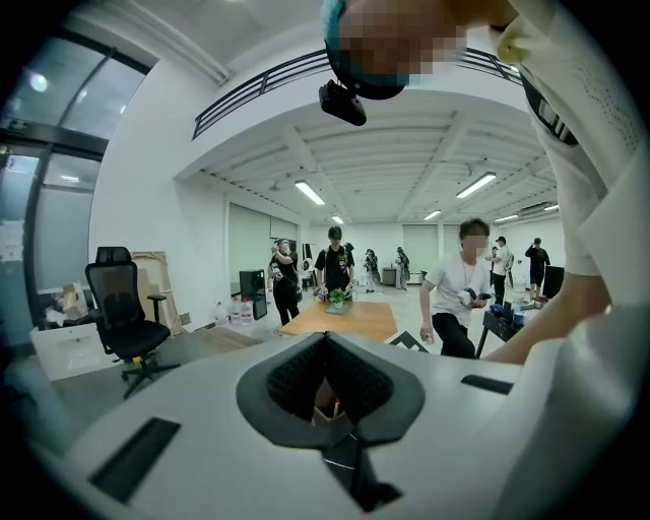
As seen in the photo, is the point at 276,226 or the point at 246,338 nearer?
the point at 246,338

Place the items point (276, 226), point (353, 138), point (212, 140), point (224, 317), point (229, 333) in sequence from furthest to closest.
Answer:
1. point (276, 226)
2. point (224, 317)
3. point (229, 333)
4. point (353, 138)
5. point (212, 140)

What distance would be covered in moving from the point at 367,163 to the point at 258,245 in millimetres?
3347

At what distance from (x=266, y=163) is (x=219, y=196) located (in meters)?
1.303

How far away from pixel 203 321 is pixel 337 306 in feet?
8.476

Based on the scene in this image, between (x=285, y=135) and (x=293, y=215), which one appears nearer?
(x=285, y=135)

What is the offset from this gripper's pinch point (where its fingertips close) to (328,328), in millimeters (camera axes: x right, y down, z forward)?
(26, 564, 1197)

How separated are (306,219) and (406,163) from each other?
13.725 feet

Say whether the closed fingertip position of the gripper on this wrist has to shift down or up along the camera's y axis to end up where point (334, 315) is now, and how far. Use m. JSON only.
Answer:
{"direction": "down", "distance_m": 0.543}

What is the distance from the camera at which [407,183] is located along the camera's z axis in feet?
9.549

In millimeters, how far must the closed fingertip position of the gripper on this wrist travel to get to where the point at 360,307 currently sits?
1854

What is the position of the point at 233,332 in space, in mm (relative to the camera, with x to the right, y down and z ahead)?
(-1527, 1214, 2196)

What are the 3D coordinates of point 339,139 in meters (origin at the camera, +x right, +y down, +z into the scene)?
(0.209, -1.682, 1.810)

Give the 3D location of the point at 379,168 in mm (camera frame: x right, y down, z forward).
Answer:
(997, -1684, 2469)

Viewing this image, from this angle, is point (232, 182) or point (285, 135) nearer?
point (285, 135)

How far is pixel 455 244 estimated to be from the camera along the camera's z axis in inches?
180.37

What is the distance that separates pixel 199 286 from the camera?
2.343 metres

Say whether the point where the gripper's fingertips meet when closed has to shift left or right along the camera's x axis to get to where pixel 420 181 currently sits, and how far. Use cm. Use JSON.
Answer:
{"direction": "right", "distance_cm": 200.6}

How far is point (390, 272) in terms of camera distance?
16.877 feet

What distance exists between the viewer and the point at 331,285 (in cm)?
199.9

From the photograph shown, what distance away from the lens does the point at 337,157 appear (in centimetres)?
224.5

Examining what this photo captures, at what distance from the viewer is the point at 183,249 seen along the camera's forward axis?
80.95 inches

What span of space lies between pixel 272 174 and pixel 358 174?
5.478 feet

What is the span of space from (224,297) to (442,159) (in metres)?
4.766

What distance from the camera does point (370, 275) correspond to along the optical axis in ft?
16.945

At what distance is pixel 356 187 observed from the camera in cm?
330.3

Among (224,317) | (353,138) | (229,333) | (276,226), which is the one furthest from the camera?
(276,226)
